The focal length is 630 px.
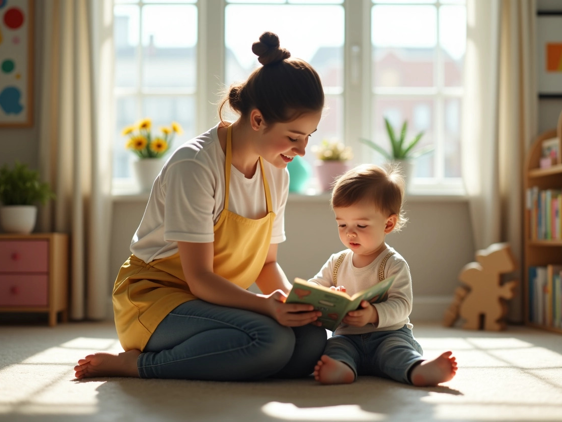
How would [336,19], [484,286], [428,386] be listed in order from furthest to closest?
[336,19]
[484,286]
[428,386]

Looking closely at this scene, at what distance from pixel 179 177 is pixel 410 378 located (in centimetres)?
71

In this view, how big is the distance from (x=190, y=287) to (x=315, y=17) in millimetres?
2272

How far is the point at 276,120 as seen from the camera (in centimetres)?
150

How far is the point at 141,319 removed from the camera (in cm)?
153

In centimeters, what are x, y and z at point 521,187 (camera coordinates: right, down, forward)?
(117, -11, 304)

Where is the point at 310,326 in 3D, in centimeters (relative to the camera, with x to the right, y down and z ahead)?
(7, 28, 154)

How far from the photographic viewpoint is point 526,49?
10.1ft

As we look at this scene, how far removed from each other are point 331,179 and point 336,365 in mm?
1760

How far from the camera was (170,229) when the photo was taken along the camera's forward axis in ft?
4.82

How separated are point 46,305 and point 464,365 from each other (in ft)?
6.23

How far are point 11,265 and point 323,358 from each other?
192 cm

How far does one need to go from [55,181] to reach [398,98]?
1823 millimetres

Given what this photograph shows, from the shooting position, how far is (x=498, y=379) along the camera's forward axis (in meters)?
1.57

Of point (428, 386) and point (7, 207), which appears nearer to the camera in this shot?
point (428, 386)

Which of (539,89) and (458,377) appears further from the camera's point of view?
(539,89)

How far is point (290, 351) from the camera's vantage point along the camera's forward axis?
146 cm

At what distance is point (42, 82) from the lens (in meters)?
3.11

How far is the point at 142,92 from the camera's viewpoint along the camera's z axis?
11.1 ft

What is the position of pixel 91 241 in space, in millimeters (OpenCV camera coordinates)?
(-911, 145, 3048)

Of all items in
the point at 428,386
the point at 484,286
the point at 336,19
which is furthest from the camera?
the point at 336,19

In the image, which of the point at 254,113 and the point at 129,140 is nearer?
the point at 254,113

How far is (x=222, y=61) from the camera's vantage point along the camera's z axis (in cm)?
331
